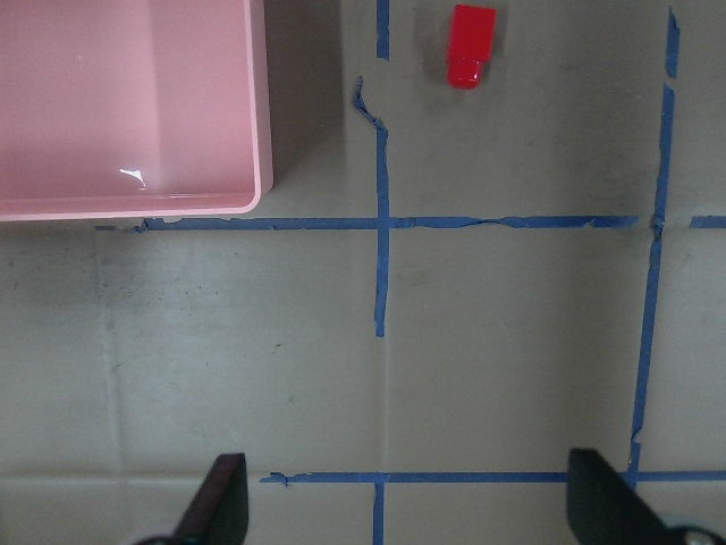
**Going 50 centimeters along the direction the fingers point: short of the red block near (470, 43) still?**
No.

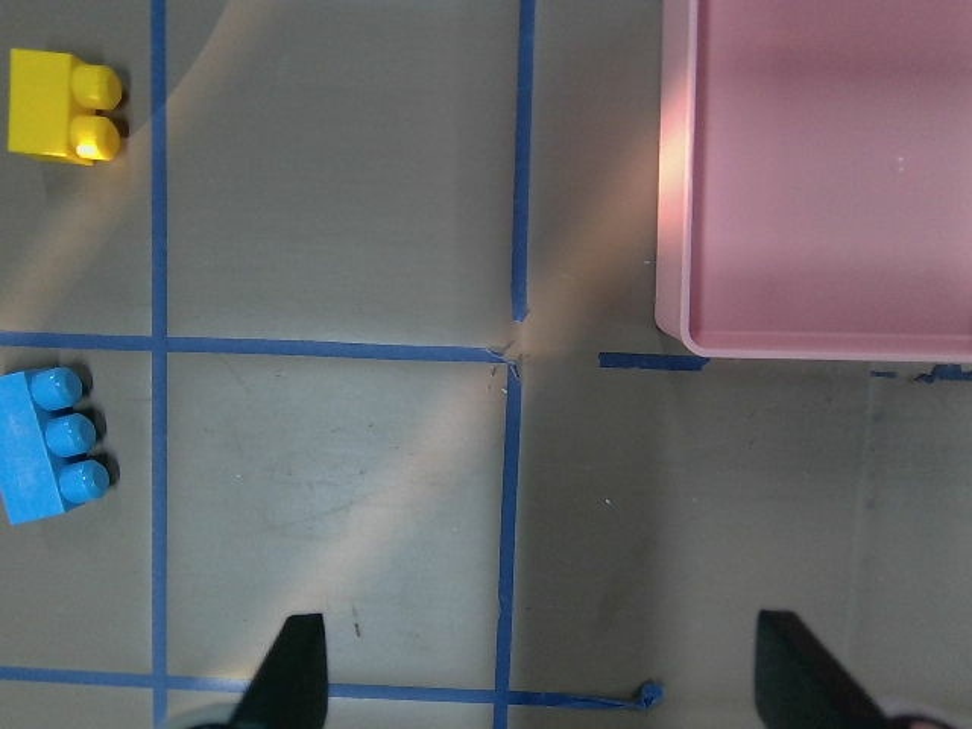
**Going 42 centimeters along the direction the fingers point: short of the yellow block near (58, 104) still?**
No.

